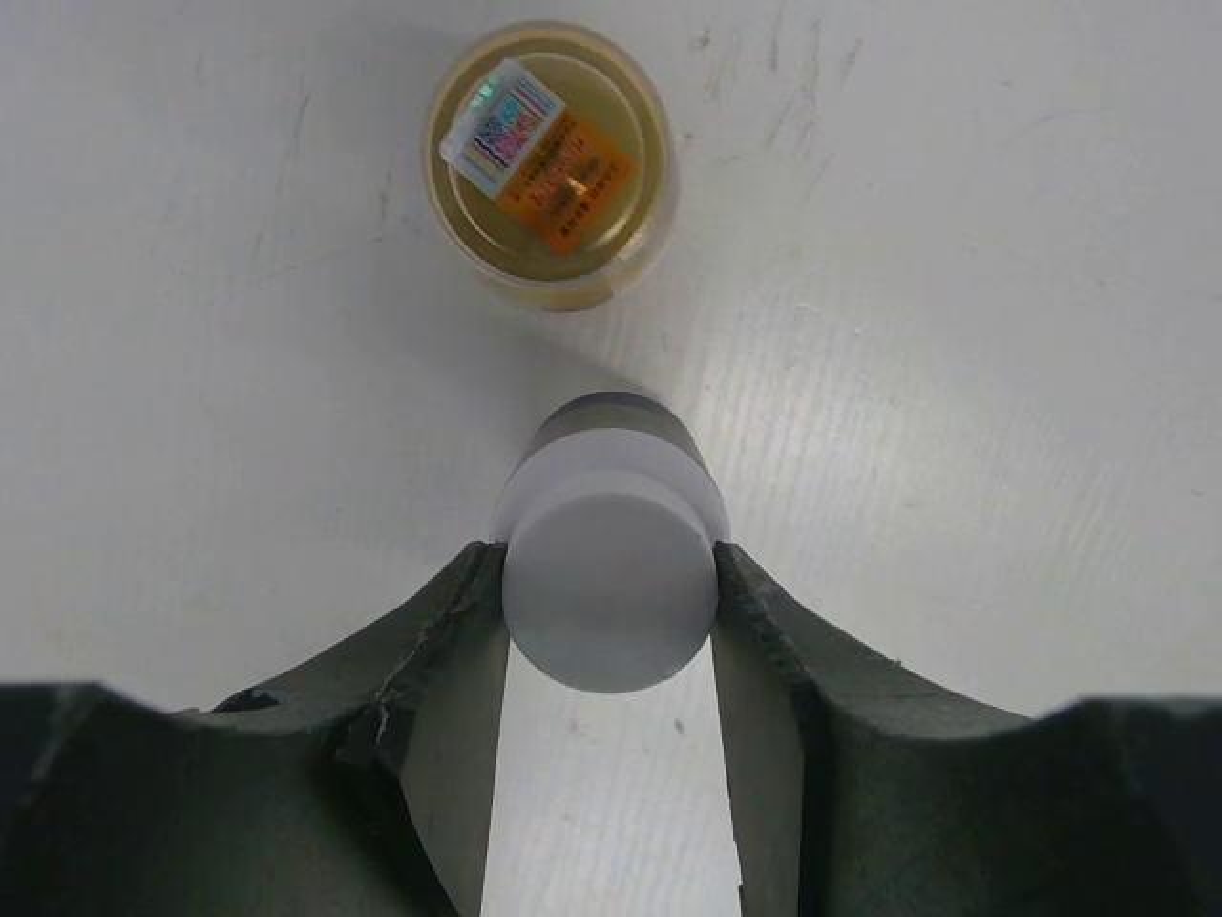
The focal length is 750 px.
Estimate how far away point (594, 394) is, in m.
0.215
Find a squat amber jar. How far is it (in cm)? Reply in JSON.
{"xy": [548, 161], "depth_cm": 11.3}
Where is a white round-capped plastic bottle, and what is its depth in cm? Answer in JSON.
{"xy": [611, 545], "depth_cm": 12.9}
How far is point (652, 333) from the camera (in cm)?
21.5
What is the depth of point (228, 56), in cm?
19.3
